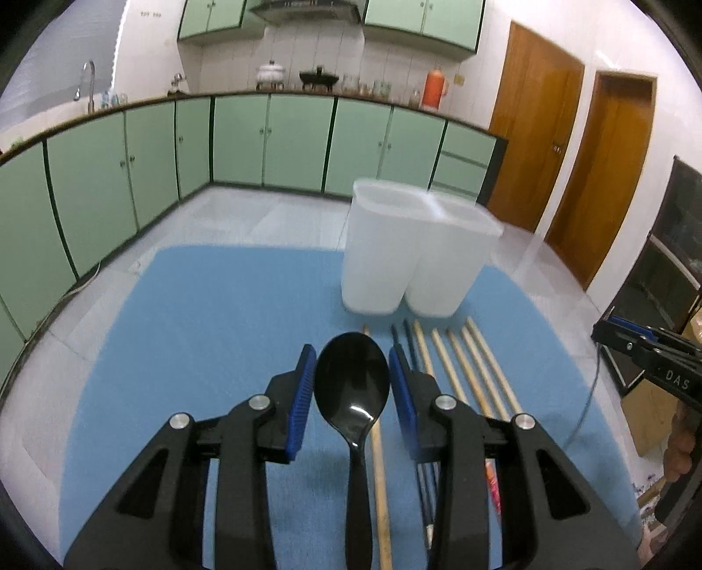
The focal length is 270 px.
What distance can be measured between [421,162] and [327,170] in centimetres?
65.0

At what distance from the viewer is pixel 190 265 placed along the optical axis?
29.9 centimetres

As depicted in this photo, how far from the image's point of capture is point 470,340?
27.4 cm

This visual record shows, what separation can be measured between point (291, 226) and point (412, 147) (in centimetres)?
94.7

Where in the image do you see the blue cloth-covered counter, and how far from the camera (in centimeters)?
[210, 316], 24.3 centimeters

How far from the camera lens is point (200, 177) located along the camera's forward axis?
65.44 inches

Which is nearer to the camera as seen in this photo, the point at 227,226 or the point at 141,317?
the point at 141,317

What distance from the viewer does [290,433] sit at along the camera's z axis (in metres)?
0.067

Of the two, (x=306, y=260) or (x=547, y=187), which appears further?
(x=547, y=187)

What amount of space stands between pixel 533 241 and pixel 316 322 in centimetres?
261.4

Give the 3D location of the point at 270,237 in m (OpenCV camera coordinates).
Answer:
(-0.432, -0.264, 1.354)

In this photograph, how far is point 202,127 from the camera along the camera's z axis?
146.3 cm

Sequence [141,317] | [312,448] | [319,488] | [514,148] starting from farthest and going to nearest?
[514,148] → [141,317] → [312,448] → [319,488]

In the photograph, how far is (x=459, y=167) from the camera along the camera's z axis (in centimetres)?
160.9

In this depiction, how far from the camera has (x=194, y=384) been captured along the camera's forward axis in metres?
0.184

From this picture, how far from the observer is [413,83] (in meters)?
1.693

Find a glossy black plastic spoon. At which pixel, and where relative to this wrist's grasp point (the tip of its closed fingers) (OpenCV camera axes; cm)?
(352,386), offset (0.0, 0.2, -3.4)

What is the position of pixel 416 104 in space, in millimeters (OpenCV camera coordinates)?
(428, -1231, 1472)

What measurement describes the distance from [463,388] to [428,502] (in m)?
0.116
